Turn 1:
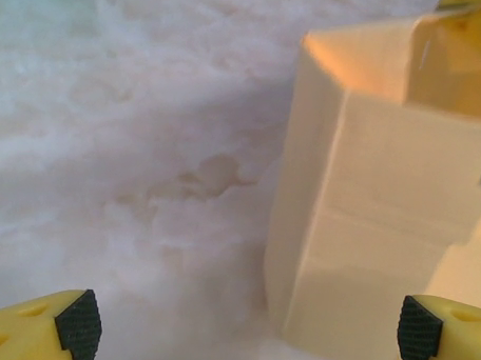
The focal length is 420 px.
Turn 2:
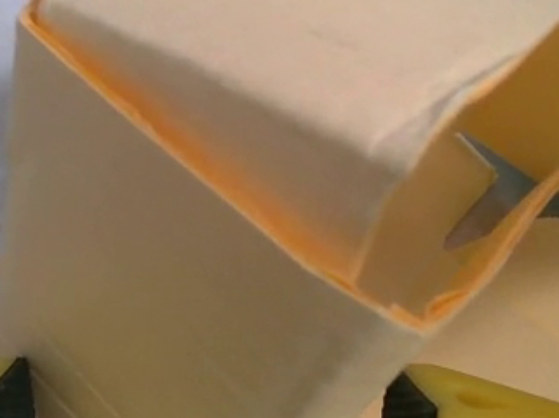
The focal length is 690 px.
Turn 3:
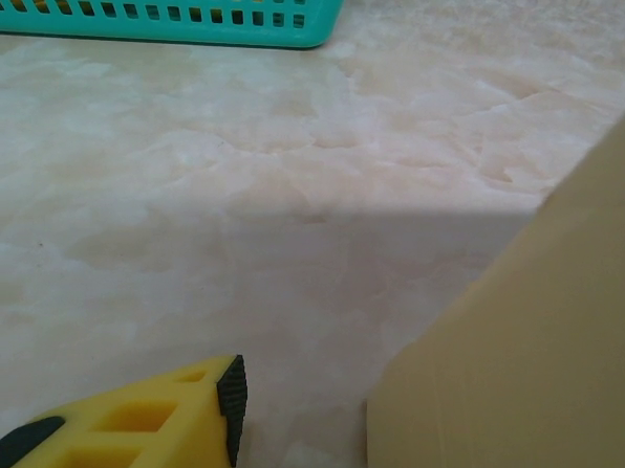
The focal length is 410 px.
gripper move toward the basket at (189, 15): left by 7 cm, then up by 8 cm, then forward by 17 cm
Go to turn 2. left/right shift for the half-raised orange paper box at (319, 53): right by 1 cm
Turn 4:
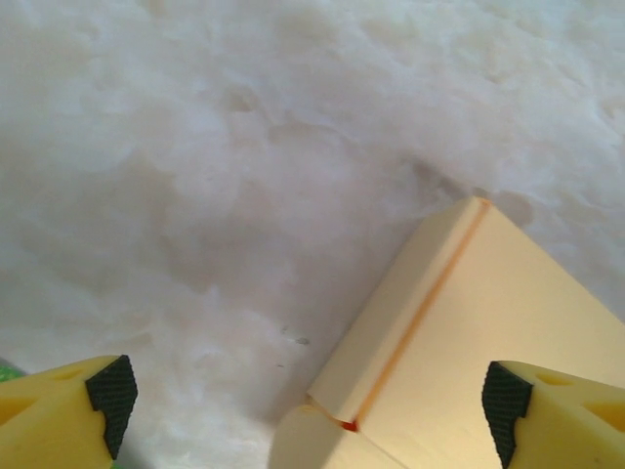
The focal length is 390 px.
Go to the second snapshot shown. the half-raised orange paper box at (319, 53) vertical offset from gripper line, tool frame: up by 5 cm
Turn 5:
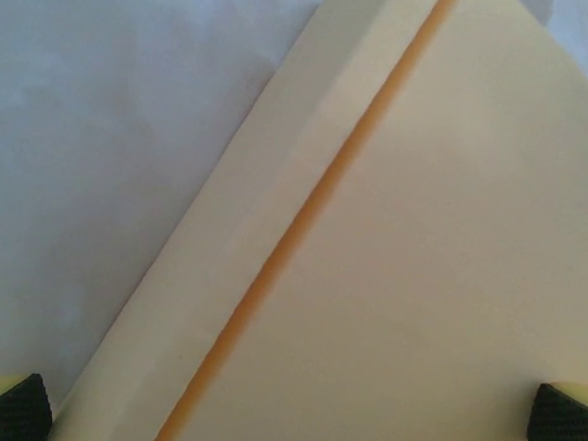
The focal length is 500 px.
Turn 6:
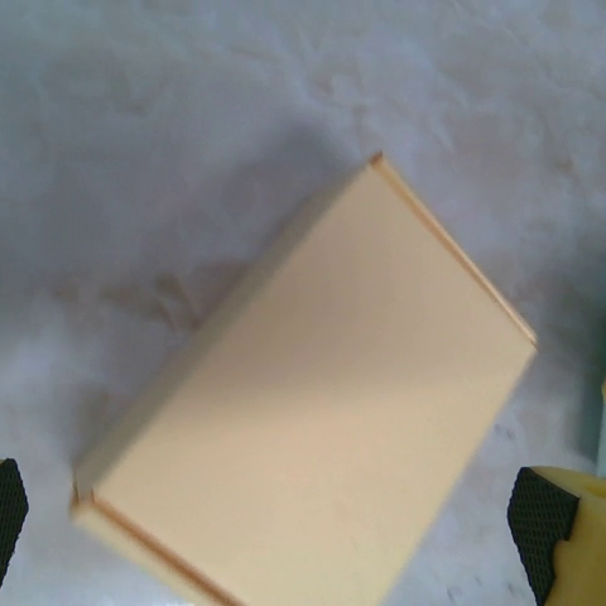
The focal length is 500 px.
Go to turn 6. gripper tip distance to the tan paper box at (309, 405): 7 cm
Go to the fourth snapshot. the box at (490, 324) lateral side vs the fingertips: right
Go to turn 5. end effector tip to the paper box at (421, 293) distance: 4 cm
